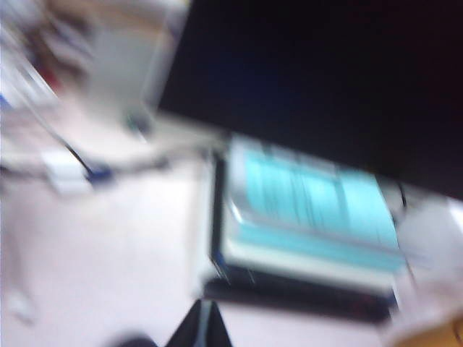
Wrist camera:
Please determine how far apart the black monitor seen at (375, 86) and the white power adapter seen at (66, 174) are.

37.6 cm

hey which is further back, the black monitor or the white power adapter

the white power adapter

